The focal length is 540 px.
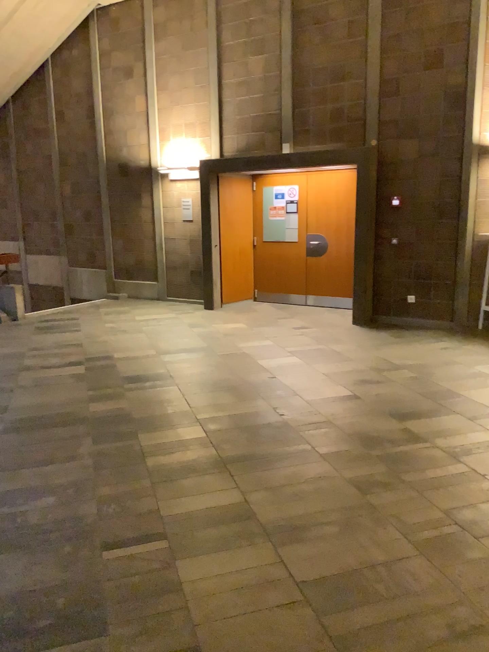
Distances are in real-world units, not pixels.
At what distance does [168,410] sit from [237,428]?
0.63 meters

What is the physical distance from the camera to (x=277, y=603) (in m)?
2.12

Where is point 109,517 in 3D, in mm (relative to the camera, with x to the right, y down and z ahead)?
(-676, 1000, 2727)

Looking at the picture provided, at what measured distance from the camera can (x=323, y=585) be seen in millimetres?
2207

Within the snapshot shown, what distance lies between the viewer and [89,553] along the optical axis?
8.02ft

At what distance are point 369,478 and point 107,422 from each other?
6.28ft

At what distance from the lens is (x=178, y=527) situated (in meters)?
2.63

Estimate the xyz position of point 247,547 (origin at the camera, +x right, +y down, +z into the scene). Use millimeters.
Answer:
(16, 1042, 2461)

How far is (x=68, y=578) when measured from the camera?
2277 mm

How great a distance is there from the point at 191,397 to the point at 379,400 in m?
1.52

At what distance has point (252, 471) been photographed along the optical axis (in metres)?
3.19

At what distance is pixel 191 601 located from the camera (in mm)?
2139

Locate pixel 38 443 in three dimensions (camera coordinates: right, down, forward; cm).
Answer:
(-138, 83, 363)

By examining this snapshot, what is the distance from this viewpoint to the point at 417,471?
3152mm

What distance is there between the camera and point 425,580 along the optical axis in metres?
2.23

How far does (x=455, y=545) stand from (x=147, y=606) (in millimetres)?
1384

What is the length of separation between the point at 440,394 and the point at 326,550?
2387mm
